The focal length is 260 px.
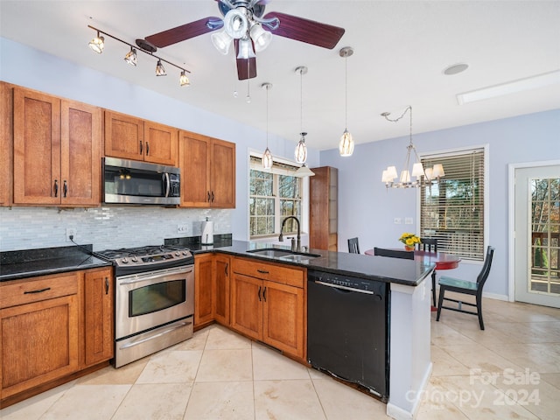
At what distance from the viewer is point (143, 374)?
7.07ft

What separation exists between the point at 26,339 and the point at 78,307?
1.06ft

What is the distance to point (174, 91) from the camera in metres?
3.12

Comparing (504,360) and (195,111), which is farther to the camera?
(195,111)

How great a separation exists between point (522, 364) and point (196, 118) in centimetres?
443

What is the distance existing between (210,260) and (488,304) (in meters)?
4.05

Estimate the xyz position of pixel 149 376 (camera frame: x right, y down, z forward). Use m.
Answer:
(-1.08, 1.37, 2.13)

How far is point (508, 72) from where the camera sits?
8.67 ft

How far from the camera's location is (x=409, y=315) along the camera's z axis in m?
1.64

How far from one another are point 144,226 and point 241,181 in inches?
63.6

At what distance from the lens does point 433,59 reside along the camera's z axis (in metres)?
2.42

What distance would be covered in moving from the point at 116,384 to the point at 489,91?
15.9ft

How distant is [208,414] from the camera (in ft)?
5.70

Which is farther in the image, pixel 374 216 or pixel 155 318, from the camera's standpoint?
pixel 374 216

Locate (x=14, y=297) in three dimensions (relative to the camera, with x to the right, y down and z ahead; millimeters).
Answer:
(-1793, 594, 1752)

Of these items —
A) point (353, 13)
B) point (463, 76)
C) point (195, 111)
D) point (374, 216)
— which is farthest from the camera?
point (374, 216)

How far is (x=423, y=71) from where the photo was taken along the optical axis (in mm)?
2621

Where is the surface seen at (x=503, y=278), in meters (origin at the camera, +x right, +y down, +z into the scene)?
(3.47, 1.06, 4.02)

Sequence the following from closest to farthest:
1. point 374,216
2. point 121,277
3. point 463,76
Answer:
point 121,277 < point 463,76 < point 374,216

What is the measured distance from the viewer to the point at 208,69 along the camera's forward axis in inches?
103

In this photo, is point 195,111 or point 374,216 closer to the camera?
point 195,111

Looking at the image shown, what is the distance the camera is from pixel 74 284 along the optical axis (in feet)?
6.59

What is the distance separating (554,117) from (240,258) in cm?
471
